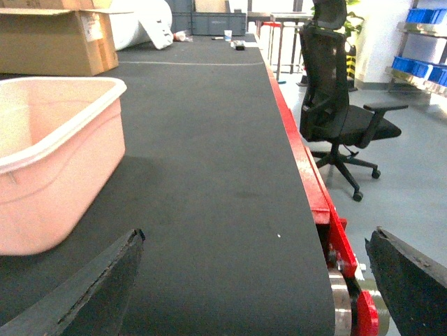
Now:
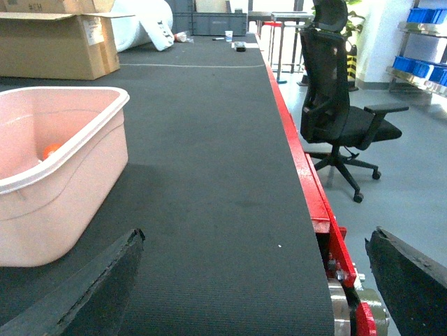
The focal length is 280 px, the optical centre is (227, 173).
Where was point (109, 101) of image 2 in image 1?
[105, 90]
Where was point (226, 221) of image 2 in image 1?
[225, 212]
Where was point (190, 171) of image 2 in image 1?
[188, 163]
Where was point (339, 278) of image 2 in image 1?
[340, 268]
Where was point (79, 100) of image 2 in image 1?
[75, 91]
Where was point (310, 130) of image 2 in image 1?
[309, 129]
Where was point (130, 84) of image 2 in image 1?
[129, 80]
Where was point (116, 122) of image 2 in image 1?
[113, 112]
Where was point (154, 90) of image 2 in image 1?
[153, 86]
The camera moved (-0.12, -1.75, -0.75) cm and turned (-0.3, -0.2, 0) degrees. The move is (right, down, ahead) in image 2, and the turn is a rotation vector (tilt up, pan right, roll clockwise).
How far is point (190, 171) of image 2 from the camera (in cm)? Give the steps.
In image 1: (188, 163)
Lens distortion: small
With the camera's turn undone = (188, 163) rotated by (0.3, 0.2, 0) degrees = (189, 162)
Parallax in y = 162 - 171 = -9 px, too small to triangulate
Depth: about 55.5 cm
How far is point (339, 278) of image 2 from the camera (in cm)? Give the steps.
In image 1: (340, 268)
Lens distortion: small
With the camera's turn undone = (340, 268) rotated by (0.3, 0.2, 0) degrees = (341, 267)
Parallax in y = 267 - 278 = -11 px
Pixels from centre = 267 - 173 = 94 px
Depth = (focal length * move down - pixels from centre * move ahead) / parallax = (280 * (-1.75) - 94 * (-0.75)) / (-11) = (-490 - (-70.5)) / (-11) = -419.5 / (-11) = 38.1 cm
